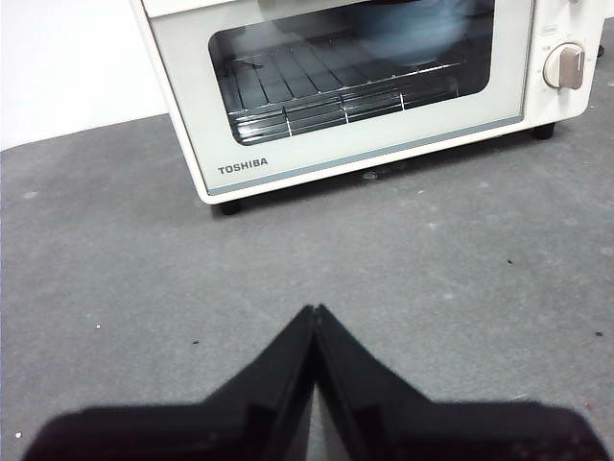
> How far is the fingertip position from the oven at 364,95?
roughly 0.273 metres
